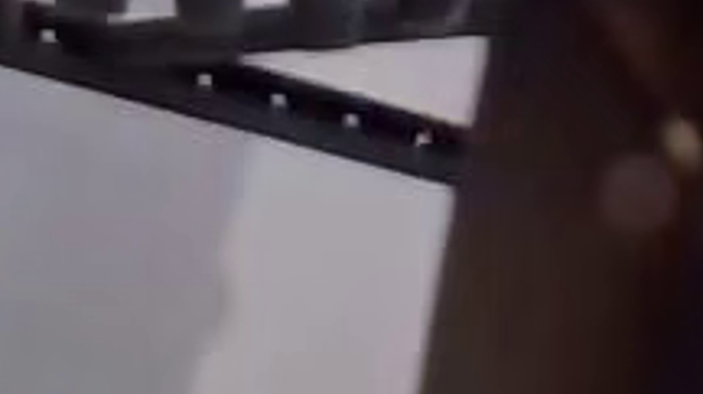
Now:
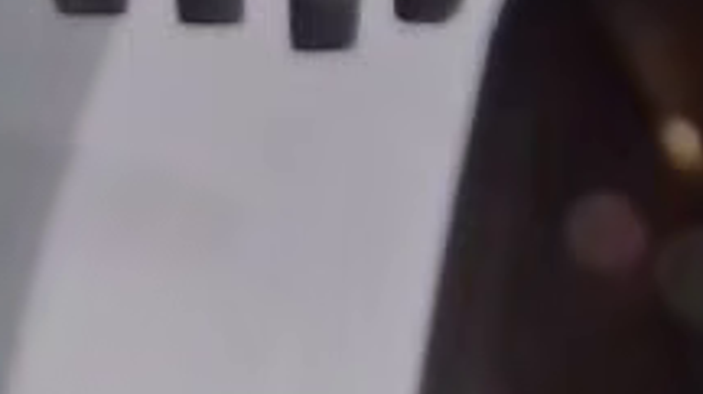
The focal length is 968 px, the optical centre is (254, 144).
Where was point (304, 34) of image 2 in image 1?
on the gripper
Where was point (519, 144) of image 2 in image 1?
on the gripper
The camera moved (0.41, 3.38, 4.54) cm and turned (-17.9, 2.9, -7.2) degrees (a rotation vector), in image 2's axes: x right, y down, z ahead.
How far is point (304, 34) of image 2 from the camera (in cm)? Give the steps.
Match in image 1: it moves with the camera, so can't triangulate
Depth ~ 12.9 cm
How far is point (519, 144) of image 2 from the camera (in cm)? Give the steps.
Match in image 1: it moves with the camera, so can't triangulate
Depth ~ 5.8 cm
